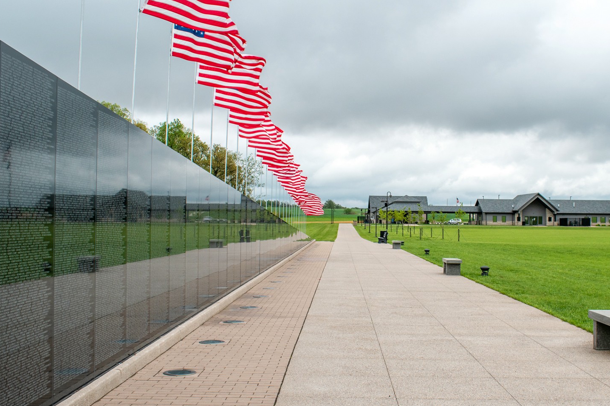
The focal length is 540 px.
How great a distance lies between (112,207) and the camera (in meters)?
6.04

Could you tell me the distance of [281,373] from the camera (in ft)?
21.3

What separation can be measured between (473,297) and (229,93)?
26.1 feet

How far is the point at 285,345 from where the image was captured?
8.00 meters

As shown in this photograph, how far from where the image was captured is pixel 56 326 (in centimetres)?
472

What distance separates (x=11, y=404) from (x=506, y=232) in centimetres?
7111

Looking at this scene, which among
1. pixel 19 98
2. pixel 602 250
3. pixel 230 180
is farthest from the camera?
pixel 230 180

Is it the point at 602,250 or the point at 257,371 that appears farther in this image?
the point at 602,250

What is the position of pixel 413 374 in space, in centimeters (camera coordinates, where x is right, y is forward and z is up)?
(130, 644, -208)

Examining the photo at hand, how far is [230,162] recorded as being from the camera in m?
76.4

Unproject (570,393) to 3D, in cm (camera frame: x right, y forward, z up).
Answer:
(284, 571, -204)

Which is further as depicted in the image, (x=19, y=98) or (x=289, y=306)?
(x=289, y=306)

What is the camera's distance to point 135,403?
541 centimetres

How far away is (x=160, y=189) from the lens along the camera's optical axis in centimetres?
785

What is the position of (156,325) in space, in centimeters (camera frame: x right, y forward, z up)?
(-217, 779, -178)

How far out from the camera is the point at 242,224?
15167 millimetres

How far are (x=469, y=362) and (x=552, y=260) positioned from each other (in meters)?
20.4

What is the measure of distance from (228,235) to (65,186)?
26.5 feet

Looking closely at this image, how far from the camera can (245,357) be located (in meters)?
7.27

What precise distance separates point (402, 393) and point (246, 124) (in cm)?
1093

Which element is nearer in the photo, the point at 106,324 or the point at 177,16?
the point at 106,324

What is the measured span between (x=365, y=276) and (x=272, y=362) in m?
11.6

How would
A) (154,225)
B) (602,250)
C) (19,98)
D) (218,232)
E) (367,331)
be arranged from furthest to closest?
(602,250)
(218,232)
(367,331)
(154,225)
(19,98)
